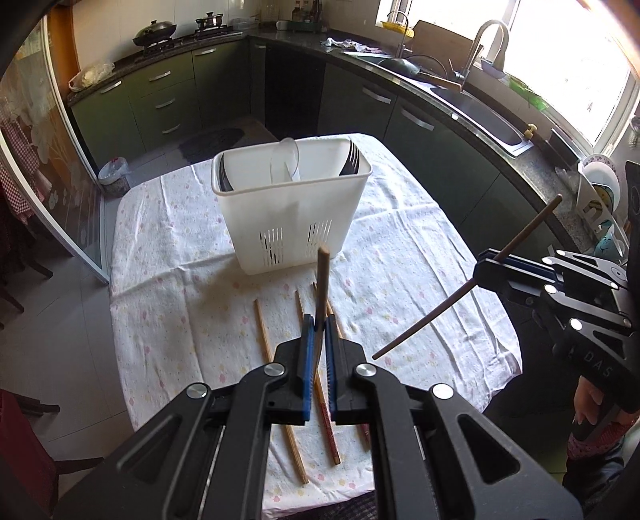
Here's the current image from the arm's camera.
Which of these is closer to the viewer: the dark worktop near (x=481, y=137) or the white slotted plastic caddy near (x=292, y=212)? white slotted plastic caddy
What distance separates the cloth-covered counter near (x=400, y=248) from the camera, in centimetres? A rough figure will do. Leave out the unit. 37
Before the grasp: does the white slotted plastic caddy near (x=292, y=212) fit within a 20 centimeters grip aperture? yes
